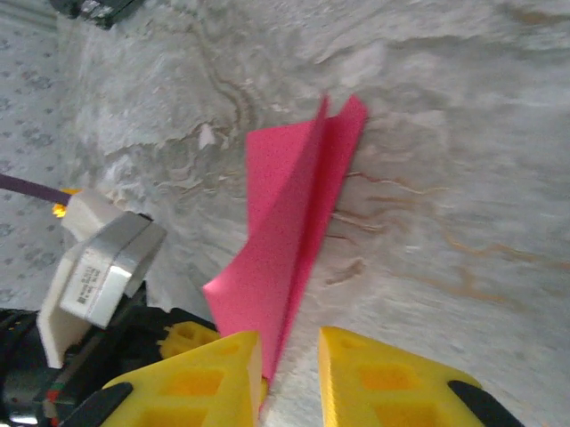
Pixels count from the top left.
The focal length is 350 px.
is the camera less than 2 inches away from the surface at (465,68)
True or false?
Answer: False.
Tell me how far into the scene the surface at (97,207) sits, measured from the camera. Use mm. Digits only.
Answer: 177
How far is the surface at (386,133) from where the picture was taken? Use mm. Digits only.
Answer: 143
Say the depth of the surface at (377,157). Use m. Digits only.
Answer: 0.146
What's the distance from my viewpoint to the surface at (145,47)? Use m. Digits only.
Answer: 0.334
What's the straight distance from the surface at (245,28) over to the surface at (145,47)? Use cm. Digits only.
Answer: 17.0
